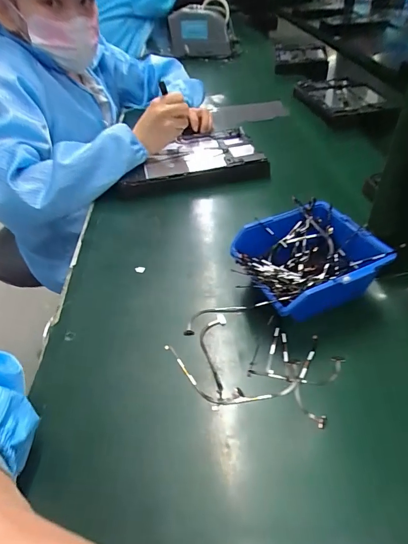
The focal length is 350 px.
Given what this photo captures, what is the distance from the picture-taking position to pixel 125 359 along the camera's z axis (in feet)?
1.11

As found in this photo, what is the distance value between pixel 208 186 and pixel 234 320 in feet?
0.91

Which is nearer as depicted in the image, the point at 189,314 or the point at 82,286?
the point at 189,314

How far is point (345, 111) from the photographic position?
72.4 cm

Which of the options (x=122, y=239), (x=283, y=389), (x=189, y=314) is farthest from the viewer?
(x=122, y=239)

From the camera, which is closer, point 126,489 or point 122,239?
point 126,489

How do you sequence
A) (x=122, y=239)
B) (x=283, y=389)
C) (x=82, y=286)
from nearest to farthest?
(x=283, y=389) → (x=82, y=286) → (x=122, y=239)

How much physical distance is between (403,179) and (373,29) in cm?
157.0

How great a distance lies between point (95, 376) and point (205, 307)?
5.08 inches

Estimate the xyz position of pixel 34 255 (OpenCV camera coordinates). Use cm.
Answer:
(-39.2, -3.8, 81.2)

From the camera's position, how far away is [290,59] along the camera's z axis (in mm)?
1115

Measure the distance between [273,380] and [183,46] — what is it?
1.55m

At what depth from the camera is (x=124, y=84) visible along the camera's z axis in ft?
2.85

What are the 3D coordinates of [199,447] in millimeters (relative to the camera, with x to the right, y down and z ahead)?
(-4, 137, 274)

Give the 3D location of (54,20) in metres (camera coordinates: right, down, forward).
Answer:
(-0.255, -0.429, 0.599)

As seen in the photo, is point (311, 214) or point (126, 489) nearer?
point (126, 489)

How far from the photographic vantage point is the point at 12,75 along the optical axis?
56.5 cm

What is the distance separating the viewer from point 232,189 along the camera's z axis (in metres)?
0.57

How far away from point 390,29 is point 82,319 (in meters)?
1.71

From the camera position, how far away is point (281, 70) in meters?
1.06

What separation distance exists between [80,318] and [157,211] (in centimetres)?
21.8

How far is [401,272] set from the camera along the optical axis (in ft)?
1.26

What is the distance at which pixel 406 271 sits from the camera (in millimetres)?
383
